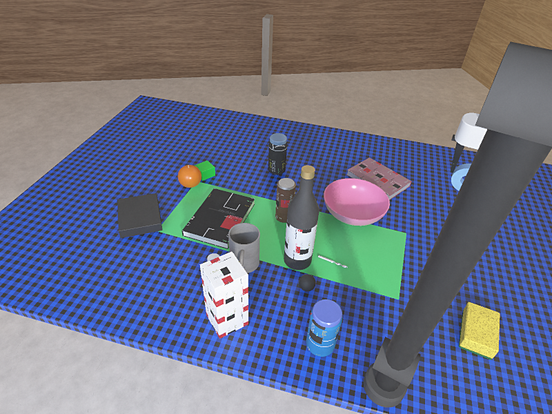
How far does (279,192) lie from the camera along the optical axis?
3.636 feet

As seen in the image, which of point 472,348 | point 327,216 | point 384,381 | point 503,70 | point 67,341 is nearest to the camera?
point 503,70

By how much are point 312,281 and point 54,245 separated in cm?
70.5

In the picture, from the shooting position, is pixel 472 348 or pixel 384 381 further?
pixel 472 348

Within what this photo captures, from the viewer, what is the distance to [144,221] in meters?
1.116

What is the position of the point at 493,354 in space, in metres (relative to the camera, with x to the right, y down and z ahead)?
(0.474, 0.321, 0.861)

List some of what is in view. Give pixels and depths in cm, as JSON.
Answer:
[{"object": "jar", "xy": [323, 328], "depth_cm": 79.1}, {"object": "bowl", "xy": [356, 201], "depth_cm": 125.6}, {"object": "book", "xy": [379, 176], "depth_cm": 133.7}, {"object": "mug", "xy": [245, 251], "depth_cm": 97.4}]

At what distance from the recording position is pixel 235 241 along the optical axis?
1.043 m

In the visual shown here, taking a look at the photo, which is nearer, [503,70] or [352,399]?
[503,70]

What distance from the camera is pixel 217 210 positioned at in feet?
3.857

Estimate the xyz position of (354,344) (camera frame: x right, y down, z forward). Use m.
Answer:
(0.177, 0.310, 0.890)

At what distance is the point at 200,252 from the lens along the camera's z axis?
3.536 ft

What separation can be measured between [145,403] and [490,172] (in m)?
1.687

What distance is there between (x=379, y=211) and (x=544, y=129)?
3.074 ft

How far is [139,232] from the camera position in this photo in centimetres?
111.2

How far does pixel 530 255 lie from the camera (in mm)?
1120

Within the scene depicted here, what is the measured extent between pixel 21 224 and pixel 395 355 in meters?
1.055

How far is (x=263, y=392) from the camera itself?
1.666 meters
